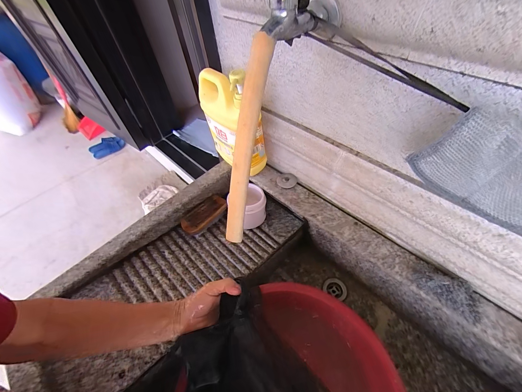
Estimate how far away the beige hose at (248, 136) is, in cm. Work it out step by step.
Edges: (265, 32), (229, 241)
Real size ~ 25.4 cm
Size in the image = sqrt((265 - 229)**2 + (241 - 32)**2) = 212 px
Focal length ~ 230 px
Depth = focal length * real size / size in the image = 230 * 25.4 / 212 = 27.6 cm
